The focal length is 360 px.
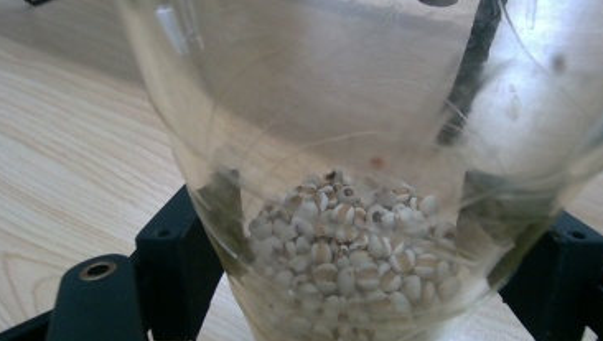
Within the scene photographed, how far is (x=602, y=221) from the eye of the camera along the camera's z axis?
0.616 feet

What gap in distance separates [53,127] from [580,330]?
0.31 meters

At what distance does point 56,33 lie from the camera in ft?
1.18

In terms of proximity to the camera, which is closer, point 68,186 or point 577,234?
point 577,234

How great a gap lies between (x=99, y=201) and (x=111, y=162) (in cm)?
3.2

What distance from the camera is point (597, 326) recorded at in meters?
0.07

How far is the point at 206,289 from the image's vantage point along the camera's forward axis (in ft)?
0.28

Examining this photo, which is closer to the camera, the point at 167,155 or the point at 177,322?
the point at 177,322

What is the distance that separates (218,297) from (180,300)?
10.2cm

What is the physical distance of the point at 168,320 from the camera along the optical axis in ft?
0.25

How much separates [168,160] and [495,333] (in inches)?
8.06

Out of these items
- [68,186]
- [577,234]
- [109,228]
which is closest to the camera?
[577,234]

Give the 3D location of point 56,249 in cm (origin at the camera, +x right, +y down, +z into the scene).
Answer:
(-12.9, 4.2, 19.4)

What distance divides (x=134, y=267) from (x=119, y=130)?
8.28 inches

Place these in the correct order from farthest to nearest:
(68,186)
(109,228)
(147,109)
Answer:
(147,109) > (68,186) > (109,228)

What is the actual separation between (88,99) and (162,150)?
0.09 meters

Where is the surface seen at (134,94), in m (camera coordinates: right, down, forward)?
(-0.130, -0.059, 0.285)

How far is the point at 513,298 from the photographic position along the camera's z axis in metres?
0.09

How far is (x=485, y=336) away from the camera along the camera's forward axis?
153 millimetres

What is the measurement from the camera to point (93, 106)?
0.906 feet

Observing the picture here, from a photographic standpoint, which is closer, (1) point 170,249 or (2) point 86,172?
(1) point 170,249

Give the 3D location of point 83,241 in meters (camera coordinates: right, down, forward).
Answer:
(-0.117, 0.038, 0.196)

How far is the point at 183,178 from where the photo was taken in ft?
0.73
